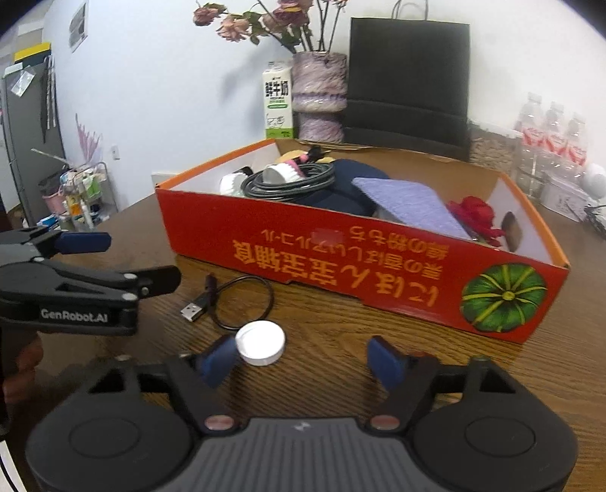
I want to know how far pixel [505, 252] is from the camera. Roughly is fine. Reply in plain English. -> From where the picture was taken, pixel [505, 252] is about 5 inches away.
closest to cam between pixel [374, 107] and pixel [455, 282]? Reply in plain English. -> Depth-wise, of pixel [374, 107] and pixel [455, 282], the nearer is pixel [455, 282].
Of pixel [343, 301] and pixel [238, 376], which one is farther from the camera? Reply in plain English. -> Checking pixel [238, 376] against pixel [343, 301], the farther from the camera turns out to be pixel [343, 301].
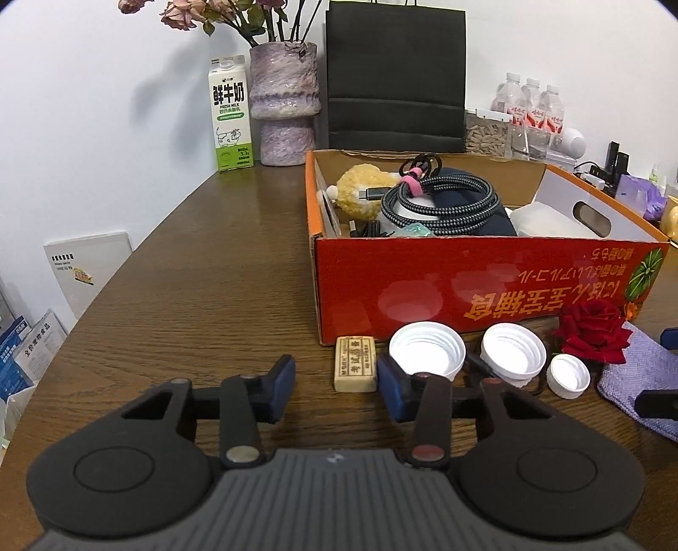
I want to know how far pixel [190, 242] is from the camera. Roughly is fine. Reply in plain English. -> From where the picture was taken, pixel [190, 242] is about 12 inches away.
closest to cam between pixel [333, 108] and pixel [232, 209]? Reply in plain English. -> Depth-wise, of pixel [333, 108] and pixel [232, 209], the nearer is pixel [232, 209].
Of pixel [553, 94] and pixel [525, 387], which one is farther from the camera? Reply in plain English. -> Checking pixel [525, 387] against pixel [553, 94], the farther from the camera turns out to be pixel [553, 94].
